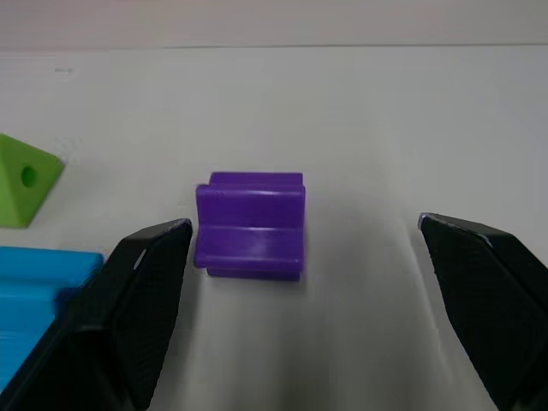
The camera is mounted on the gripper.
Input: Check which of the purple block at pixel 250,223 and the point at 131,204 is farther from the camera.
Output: The point at 131,204 is further.
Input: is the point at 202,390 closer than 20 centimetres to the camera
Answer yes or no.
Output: Yes
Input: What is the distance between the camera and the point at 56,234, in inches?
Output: Maybe 4.4 inches.
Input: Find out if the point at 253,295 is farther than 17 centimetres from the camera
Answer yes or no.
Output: No
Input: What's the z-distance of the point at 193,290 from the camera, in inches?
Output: Close to 3.9 inches.
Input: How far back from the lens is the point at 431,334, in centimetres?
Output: Depth: 8.9 centimetres.
